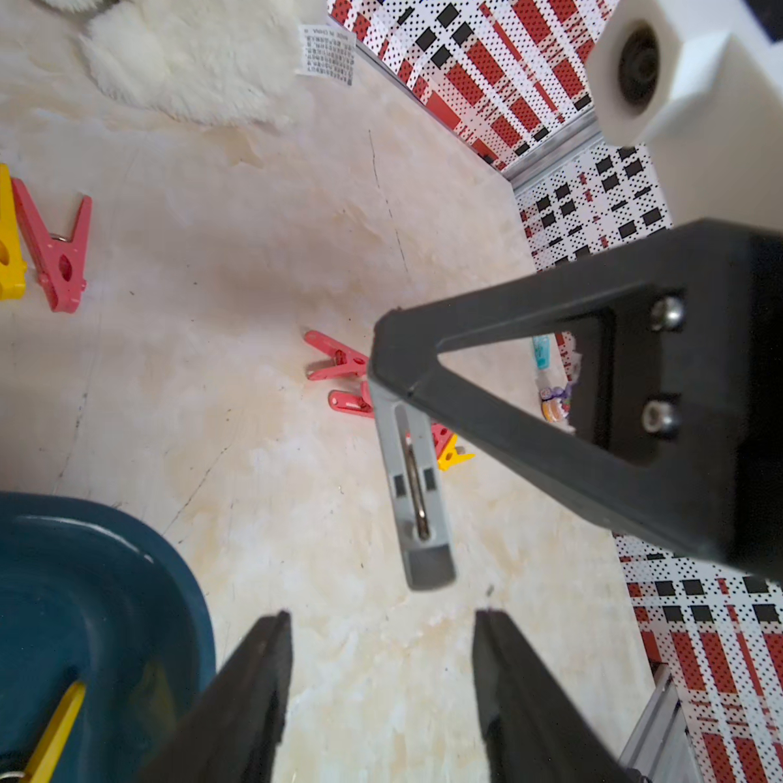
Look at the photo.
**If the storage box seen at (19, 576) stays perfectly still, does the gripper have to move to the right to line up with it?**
no

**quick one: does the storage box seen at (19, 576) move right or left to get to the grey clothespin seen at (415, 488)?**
right

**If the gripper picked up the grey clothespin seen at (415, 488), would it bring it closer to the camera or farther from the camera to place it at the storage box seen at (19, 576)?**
farther

